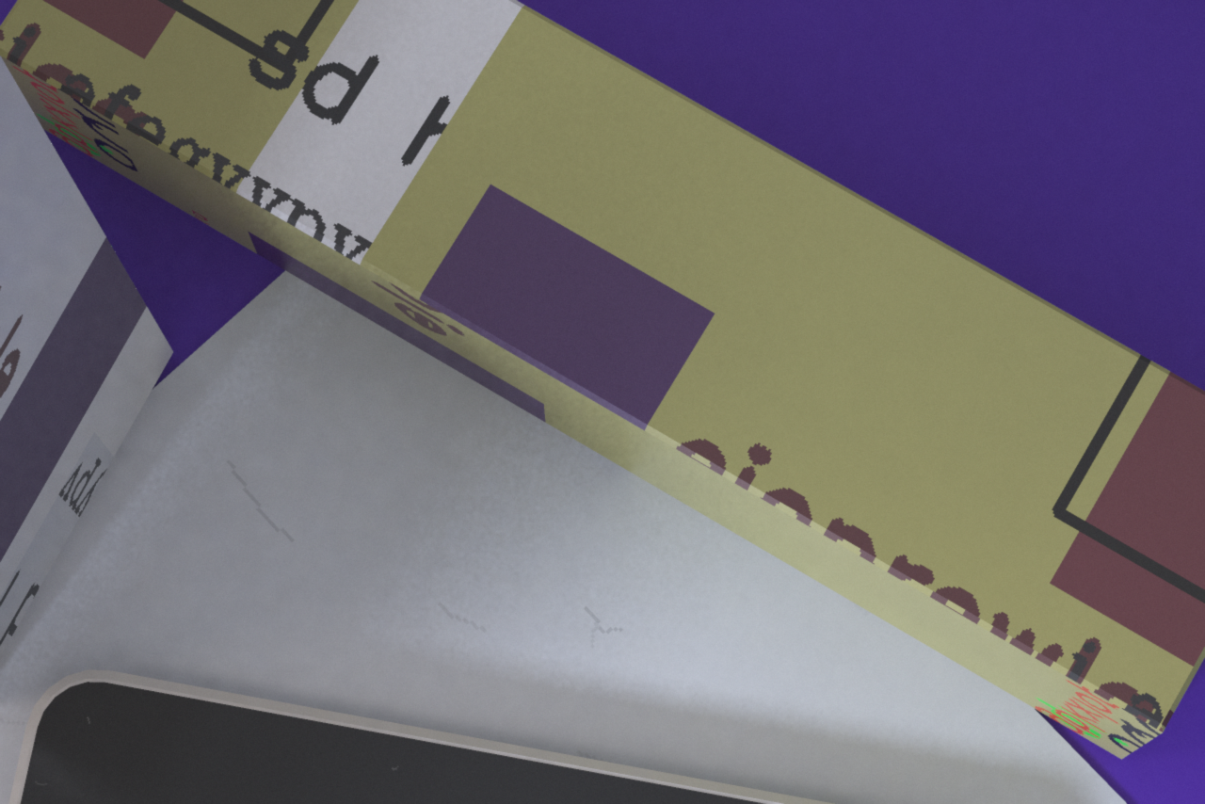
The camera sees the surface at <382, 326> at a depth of 48 centimeters.
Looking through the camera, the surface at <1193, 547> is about 43 centimeters away.
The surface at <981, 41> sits 49 centimeters from the camera.
